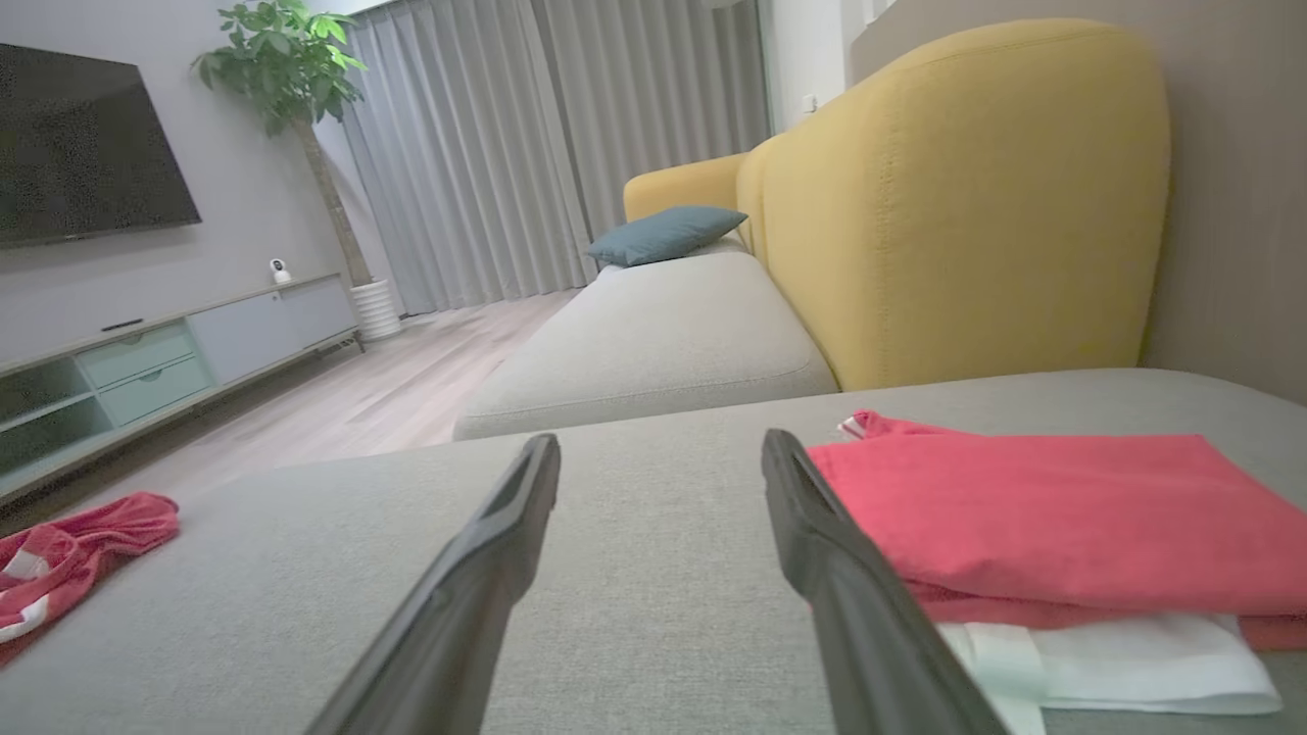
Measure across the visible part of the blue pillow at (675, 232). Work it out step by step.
Real span ≈ 53.0 cm
Endpoints: (598, 259), (737, 211)
Span in the image = √((737 − 598)² + (259 − 211)²) = 147 px
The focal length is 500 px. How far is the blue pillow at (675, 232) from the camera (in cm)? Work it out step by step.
Depth = focal length × real span ÷ span in the image = 500 × 53.0 ÷ 147 = 180.3 cm
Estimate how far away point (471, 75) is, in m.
3.43
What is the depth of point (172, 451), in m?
1.97
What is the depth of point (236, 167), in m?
2.71
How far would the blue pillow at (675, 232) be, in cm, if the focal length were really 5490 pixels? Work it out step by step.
Depth = focal length × real span ÷ span in the image = 5490 × 53.0 ÷ 147 = 1979.4 cm
